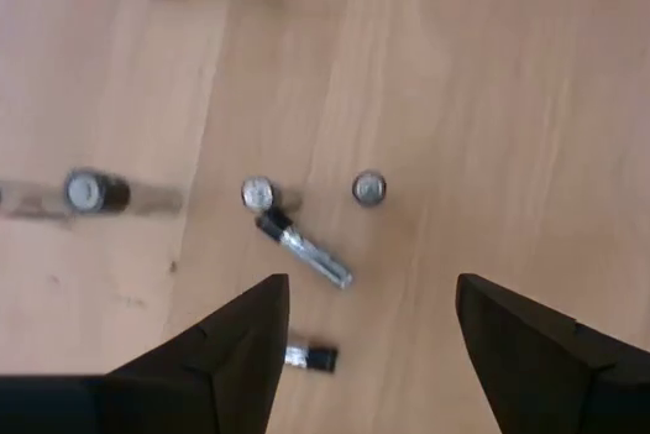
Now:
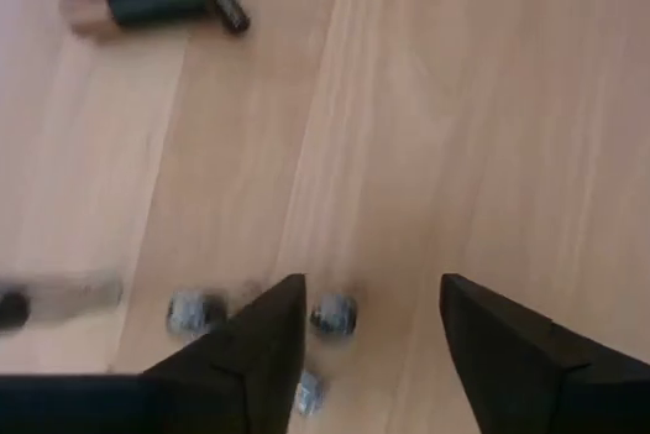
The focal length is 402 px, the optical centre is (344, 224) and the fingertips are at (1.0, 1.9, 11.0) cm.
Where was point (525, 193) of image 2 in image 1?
[506, 122]
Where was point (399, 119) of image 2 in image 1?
[408, 58]
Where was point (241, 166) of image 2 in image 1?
[279, 94]
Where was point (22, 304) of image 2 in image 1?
[127, 191]
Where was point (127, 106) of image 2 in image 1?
[181, 45]
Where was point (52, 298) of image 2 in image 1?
[138, 193]
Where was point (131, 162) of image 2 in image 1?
[186, 91]
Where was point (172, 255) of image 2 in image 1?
[223, 168]
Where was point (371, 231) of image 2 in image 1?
[386, 151]
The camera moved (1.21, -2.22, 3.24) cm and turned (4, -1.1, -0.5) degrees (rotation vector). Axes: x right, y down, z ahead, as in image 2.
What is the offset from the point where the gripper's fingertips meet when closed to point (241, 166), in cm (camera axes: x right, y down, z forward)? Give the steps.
In image 1: (279, 94)
Lens distortion: small
Without the rotation = (279, 94) rotated by (-4, 1.1, 0.5) degrees = (289, 124)
Parallax in x = 289 - 241 = 48 px
Pixels from centre = 289 - 344 = -55 px
Depth = (focal length · move right - pixels from centre · move ahead) / parallax = (402 · 1.21 - (-55) · 3.24) / 48 = (486.42 - (-178.2)) / 48 = 664.62 / 48 = 13.8 cm
Right of the camera = (x - centre x) · depth / focal length = (241 - 344) · 13.8 / 402 = -3.5 cm
Down from the camera = (y - centre y) · depth / focal length = (166 - 224) · 13.8 / 402 = -2.0 cm
Offset = (right, down, depth) - fingertips = (-3.5, -2.0, 13.8) - (1.0, 1.9, 11.0) = (-4.5, -3.9, 2.8) cm
Would closing now pinch that exact spot? no
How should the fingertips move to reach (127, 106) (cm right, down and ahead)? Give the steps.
In image 1: (181, 45)
Lens distortion: small
Without the rotation = (181, 45) rotated by (-4, 1.1, 0.5) degrees = (196, 78)
Parallax in x = 196 - 127 = 69 px
Pixels from centre = 196 - 344 = -148 px
Depth = (focal length · move right - pixels from centre · move ahead) / parallax = (402 · 1.21 - (-148) · 3.24) / 69 = (486.42 - (-479.52)) / 69 = 965.94 / 69 = 14.0 cm
Right of the camera = (x - centre x) · depth / focal length = (127 - 344) · 14.0 / 402 = -7.6 cm
Down from the camera = (y - centre y) · depth / focal length = (106 - 224) · 14.0 / 402 = -4.1 cm
Offset = (right, down, depth) - fingertips = (-7.6, -4.1, 14.0) - (1.0, 1.9, 11.0) = (-8.6, -6.0, 3.0) cm
Would closing now pinch that exact spot? no
